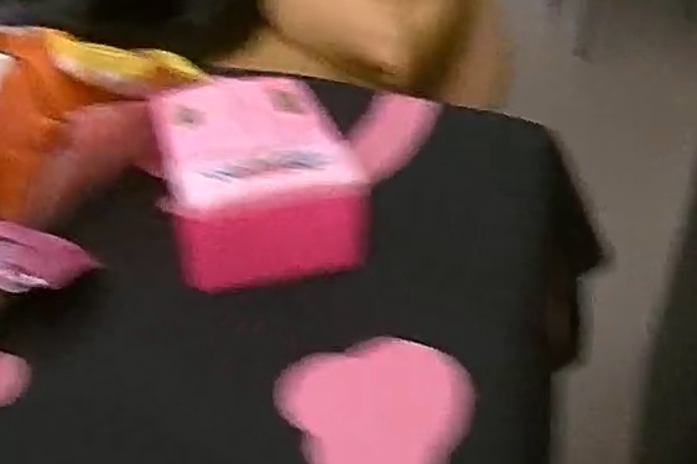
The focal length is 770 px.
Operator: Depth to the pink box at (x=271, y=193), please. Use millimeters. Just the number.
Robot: 298
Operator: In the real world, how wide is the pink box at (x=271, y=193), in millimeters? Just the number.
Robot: 79
